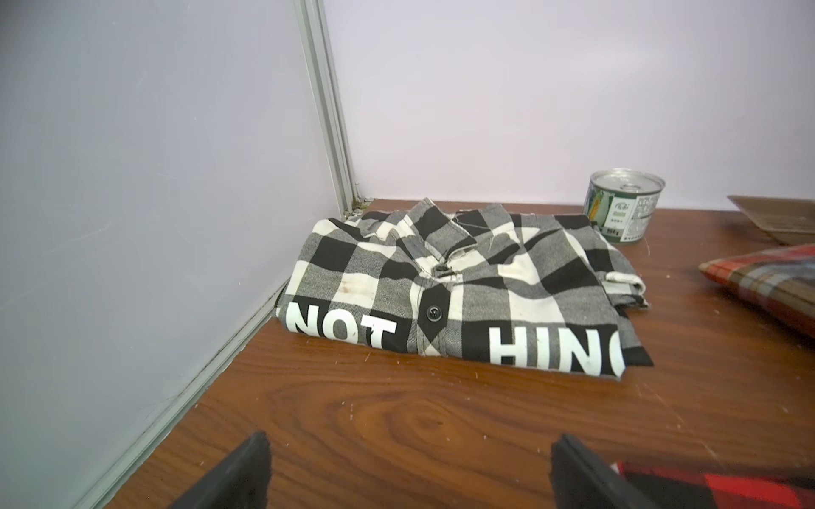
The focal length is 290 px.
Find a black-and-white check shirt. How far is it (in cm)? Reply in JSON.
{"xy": [488, 285], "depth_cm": 26.0}
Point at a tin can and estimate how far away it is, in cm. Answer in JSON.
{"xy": [624, 191], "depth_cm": 31.7}
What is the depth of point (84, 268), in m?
0.228
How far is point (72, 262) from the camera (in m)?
0.222
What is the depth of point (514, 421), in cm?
19.1
